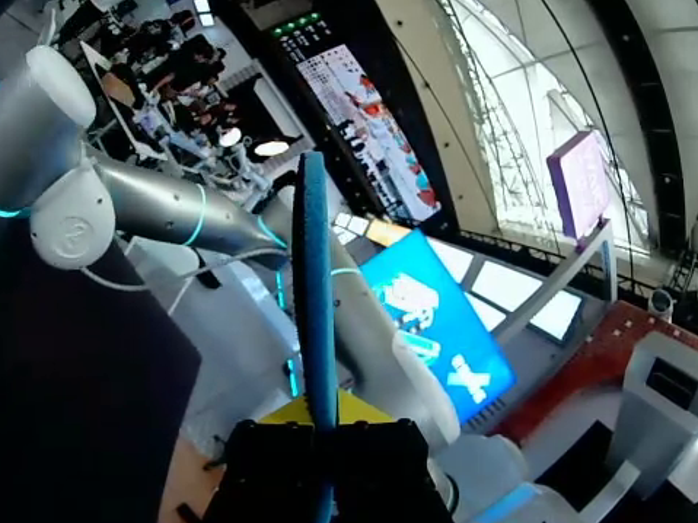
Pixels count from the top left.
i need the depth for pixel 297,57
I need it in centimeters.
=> Around 601.4 centimeters.
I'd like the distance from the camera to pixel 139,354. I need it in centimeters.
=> Close to 62.8 centimeters.
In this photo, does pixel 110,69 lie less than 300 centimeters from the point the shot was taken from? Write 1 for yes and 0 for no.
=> 1
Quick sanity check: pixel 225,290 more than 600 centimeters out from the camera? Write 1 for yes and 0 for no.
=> 0
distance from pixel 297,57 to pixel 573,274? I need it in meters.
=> Approximately 7.006 meters.
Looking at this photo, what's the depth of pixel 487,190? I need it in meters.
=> The depth is 6.151 meters.
